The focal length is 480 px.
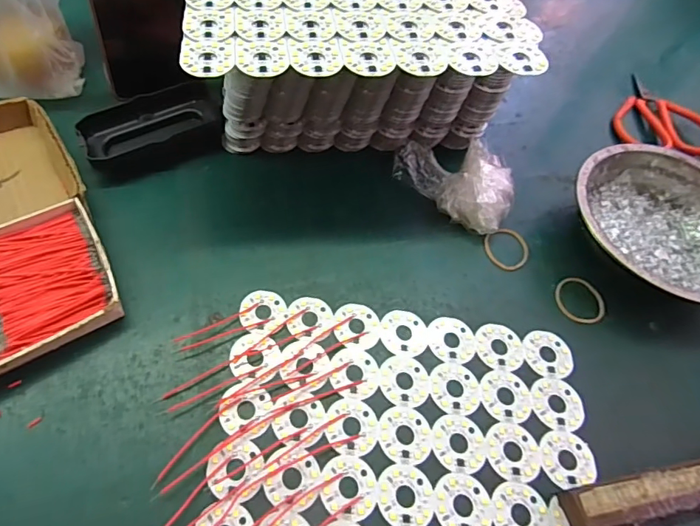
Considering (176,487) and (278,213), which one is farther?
(278,213)

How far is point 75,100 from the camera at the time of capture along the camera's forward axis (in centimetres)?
37.5

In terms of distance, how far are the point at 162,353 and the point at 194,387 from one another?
2.9 centimetres

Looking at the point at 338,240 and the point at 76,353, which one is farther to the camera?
the point at 338,240

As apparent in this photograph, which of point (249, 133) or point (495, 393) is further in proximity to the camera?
point (249, 133)

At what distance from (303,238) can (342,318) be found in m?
0.066

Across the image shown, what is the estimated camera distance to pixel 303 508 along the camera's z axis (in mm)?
265

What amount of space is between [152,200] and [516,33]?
273 millimetres

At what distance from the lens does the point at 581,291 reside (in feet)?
1.190

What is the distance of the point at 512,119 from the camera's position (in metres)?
0.445

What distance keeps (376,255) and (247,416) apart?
0.141m

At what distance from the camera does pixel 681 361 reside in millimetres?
357

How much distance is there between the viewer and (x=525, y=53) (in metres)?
0.294

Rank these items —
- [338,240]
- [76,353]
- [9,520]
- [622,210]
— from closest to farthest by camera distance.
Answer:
[9,520]
[76,353]
[338,240]
[622,210]

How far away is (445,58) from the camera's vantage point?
0.920 feet

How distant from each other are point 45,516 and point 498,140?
0.417 m

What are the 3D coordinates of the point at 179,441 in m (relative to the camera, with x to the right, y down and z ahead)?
(-0.098, 0.099, 0.268)

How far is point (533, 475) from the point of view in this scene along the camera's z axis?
29.6 cm

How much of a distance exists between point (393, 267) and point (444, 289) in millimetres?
37

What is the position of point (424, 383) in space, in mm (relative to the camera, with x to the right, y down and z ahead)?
(43, 72, 311)

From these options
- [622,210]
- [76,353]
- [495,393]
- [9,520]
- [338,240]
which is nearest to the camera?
[9,520]

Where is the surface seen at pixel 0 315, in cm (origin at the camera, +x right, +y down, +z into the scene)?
(-21.2, 3.1, 26.7)

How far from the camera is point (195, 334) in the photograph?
0.981 ft
